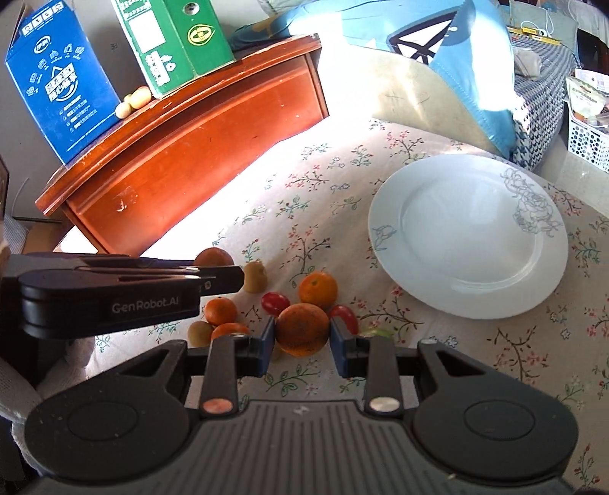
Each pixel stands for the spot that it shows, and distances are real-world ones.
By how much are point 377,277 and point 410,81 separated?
277 millimetres

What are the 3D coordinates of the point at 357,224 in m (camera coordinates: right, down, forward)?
(0.059, -0.032, 0.288)

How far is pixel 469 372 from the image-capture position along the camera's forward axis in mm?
66

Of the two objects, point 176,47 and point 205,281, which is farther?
point 176,47

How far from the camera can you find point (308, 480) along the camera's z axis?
36mm

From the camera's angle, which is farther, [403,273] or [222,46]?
[222,46]

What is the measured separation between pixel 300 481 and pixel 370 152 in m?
0.379

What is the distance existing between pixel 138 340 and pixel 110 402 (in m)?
0.268

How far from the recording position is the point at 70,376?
0.103m

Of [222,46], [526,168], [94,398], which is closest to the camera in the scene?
[94,398]

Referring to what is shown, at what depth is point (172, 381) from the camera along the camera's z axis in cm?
6.6

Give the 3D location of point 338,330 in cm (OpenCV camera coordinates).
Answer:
(1.6, 3.1, 11.4)

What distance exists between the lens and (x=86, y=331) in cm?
7.9

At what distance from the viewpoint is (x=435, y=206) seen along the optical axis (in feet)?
0.857

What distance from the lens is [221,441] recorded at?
1.76 inches

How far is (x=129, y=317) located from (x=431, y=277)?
0.686ft

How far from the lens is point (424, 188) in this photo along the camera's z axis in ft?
0.912
